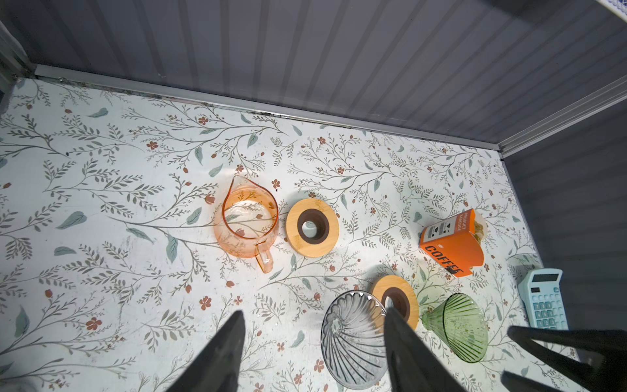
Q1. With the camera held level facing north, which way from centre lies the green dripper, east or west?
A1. east

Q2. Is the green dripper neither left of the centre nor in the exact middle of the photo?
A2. yes

